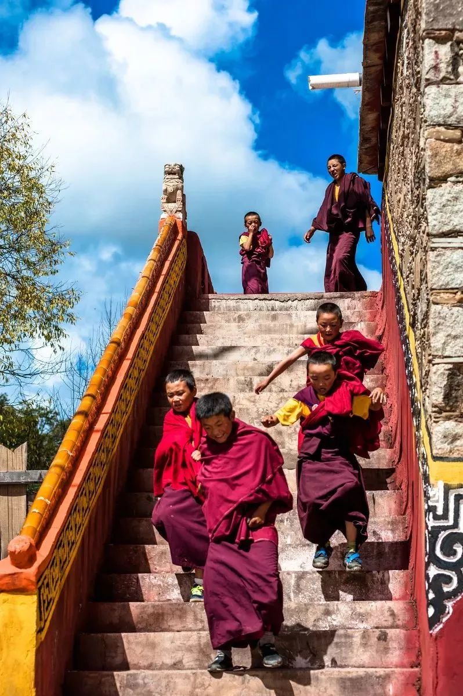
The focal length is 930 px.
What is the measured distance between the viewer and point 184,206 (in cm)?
1001

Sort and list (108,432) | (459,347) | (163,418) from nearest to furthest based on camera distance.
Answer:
(459,347), (108,432), (163,418)

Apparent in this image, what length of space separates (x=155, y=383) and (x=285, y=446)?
152 centimetres

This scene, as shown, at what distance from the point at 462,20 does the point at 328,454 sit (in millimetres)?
2464

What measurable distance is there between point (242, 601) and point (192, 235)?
6.17 meters

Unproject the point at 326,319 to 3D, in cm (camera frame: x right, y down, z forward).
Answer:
(62, -18, 607)

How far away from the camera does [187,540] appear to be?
5266mm

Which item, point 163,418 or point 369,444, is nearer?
point 369,444

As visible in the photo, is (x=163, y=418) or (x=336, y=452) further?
(x=163, y=418)

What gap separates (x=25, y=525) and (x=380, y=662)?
1.99 metres

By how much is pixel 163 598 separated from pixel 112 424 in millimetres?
1249

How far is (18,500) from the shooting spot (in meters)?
7.66

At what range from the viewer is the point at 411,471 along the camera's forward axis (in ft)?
17.9

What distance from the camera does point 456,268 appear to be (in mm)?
4375

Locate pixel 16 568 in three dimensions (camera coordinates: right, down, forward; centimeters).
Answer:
(-104, 107, 448)

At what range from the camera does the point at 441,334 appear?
436cm

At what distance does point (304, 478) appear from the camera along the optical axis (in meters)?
5.42

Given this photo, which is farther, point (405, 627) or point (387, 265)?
point (387, 265)

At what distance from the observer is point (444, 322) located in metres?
4.36

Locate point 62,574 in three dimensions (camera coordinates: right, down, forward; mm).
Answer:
(-897, 1206, 4938)

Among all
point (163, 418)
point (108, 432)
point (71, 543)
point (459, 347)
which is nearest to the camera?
point (459, 347)

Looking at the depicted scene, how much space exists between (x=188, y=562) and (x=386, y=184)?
3888 millimetres

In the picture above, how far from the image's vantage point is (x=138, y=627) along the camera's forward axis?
17.4ft
